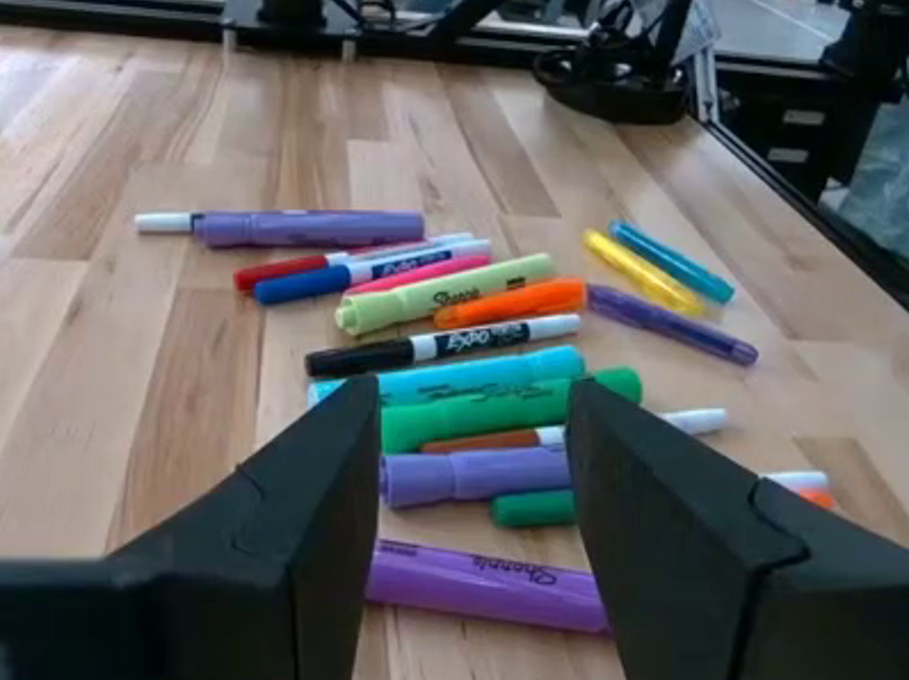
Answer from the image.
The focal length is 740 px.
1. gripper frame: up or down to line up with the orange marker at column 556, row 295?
down
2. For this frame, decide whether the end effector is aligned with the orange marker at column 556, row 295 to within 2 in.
no
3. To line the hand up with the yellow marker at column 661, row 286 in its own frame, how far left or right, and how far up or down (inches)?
right by 4.7 in; down by 3.1 in
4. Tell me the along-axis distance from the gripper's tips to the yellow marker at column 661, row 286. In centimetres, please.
28.4 cm
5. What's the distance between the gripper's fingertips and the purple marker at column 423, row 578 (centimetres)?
13.8 cm
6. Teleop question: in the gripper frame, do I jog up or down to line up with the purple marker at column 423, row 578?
down
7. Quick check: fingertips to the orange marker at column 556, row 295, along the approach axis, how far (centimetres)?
26.1 cm
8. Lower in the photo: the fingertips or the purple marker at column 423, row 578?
the purple marker at column 423, row 578
